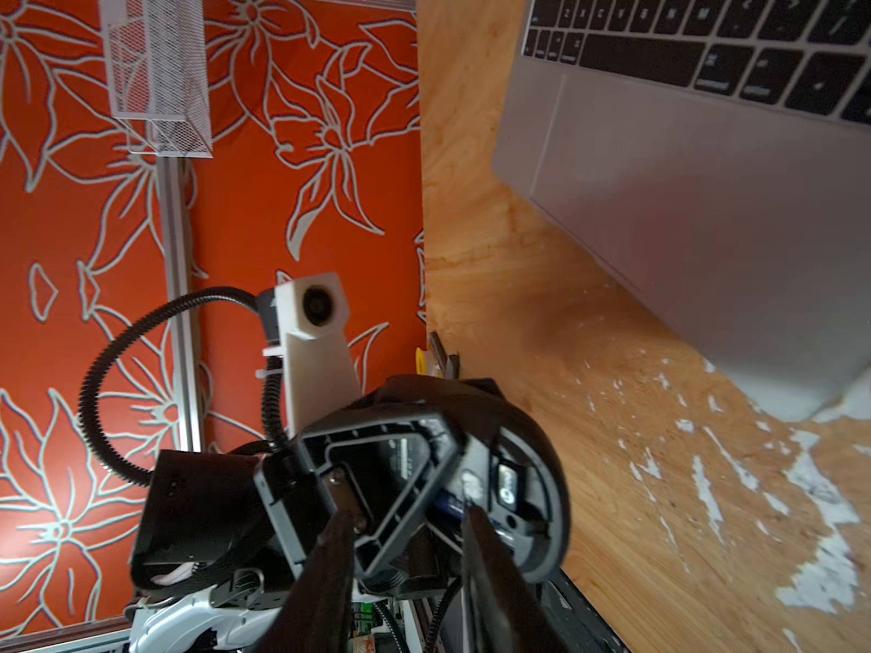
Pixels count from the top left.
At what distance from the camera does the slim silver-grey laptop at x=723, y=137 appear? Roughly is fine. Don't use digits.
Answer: Sixteen centimetres
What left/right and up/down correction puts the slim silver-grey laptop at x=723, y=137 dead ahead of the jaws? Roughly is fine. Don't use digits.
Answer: Right: fourteen centimetres, then up: eight centimetres
